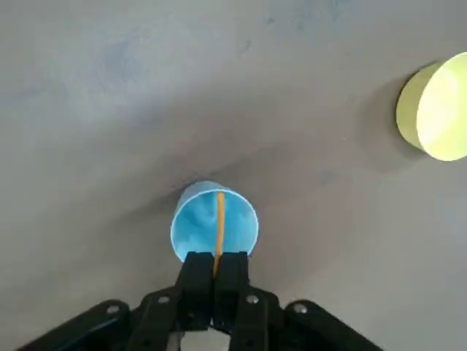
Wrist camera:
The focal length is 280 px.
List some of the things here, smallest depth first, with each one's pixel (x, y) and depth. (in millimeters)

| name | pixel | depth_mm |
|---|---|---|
| blue cup | [193, 226] | 310 |
| yellow cup | [431, 114] | 355 |

